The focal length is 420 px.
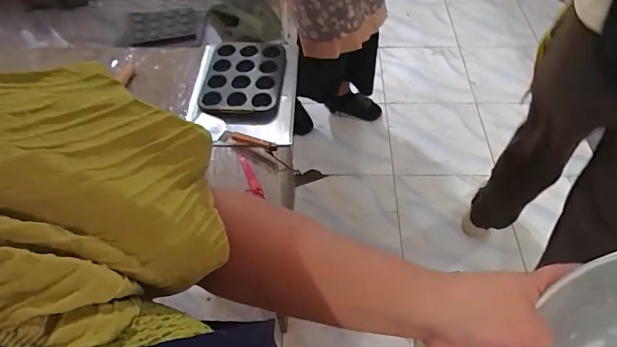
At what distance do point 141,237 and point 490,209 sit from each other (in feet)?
4.022

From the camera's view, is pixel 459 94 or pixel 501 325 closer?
pixel 501 325

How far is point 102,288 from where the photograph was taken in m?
0.178

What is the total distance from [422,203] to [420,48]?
1001 millimetres

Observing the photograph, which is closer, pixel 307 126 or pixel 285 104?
pixel 285 104

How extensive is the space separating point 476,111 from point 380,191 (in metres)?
0.587

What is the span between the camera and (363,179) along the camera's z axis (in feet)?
5.220

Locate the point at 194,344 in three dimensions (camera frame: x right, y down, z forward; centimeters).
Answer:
(-5.0, 7.5, 18.3)

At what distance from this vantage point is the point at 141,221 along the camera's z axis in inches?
8.52

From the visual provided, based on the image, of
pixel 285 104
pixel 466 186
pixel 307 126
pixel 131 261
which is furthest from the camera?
pixel 307 126

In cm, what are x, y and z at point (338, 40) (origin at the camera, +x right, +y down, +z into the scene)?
(8.7, -38.3, 121.0)

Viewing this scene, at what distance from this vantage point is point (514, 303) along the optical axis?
286 millimetres

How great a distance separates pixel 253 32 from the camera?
2.075 meters

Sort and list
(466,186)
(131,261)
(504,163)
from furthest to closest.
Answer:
1. (466,186)
2. (504,163)
3. (131,261)

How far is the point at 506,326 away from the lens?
0.926ft

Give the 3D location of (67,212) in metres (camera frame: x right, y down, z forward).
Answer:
(-0.108, 0.017, 0.188)

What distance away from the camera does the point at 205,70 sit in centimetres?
107.2

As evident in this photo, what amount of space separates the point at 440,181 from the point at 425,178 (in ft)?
0.193

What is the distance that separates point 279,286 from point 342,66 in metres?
1.386

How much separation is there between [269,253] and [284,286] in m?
0.030

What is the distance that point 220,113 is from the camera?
97.0 cm

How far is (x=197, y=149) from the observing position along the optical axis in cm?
28.2

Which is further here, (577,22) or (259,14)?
(259,14)
